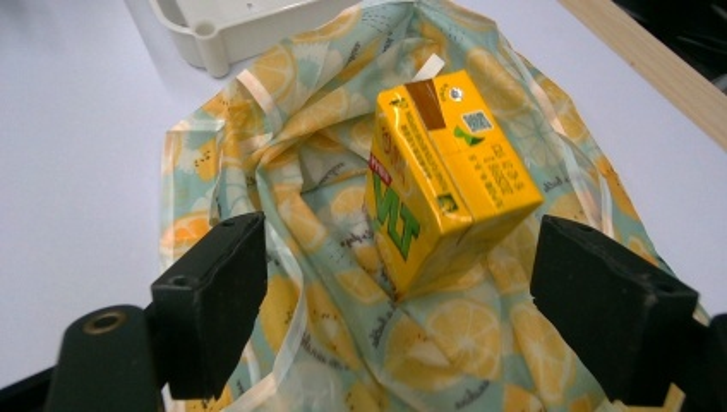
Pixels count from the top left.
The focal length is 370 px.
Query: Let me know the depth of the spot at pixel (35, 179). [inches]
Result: 9.1 in.
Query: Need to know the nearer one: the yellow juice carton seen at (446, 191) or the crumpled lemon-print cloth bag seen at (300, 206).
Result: The yellow juice carton.
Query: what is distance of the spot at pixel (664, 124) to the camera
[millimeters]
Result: 302 mm.
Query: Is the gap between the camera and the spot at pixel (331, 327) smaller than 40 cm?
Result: Yes.
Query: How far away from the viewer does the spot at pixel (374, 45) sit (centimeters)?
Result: 21.9 cm.
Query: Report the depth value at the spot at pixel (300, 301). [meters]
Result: 0.162 m.
